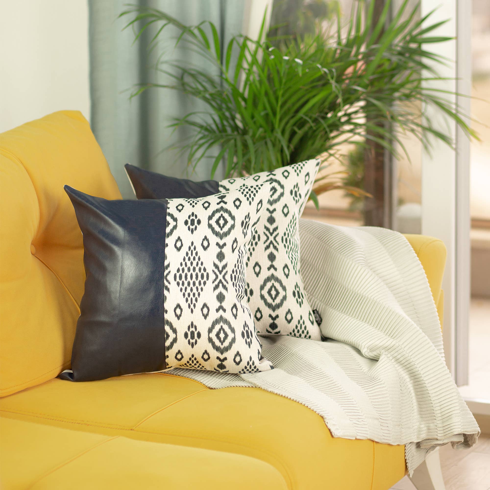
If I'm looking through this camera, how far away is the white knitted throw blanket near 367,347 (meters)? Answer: The white knitted throw blanket near 367,347 has a depth from the camera of 2.072 m.
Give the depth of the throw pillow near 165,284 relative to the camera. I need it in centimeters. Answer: The distance between the lens and the throw pillow near 165,284 is 188.7 cm.
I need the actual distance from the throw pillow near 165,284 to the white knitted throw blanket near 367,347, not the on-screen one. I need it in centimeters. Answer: distance from the throw pillow near 165,284 to the white knitted throw blanket near 367,347 is roughly 53.9 cm
